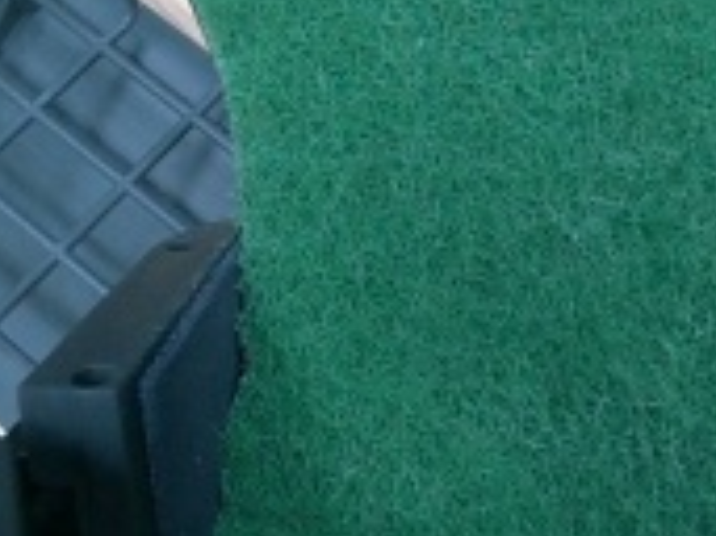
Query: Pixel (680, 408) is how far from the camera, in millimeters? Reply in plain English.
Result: The camera is 71 millimetres from pixel (680, 408).
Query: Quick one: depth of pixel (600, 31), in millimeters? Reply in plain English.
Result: Depth: 79 millimetres.
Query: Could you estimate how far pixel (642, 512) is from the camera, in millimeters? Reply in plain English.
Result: Its depth is about 69 millimetres.
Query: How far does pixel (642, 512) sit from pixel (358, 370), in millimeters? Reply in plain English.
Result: It's about 26 millimetres.
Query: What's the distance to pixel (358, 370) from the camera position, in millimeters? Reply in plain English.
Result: It's roughly 77 millimetres from the lens.
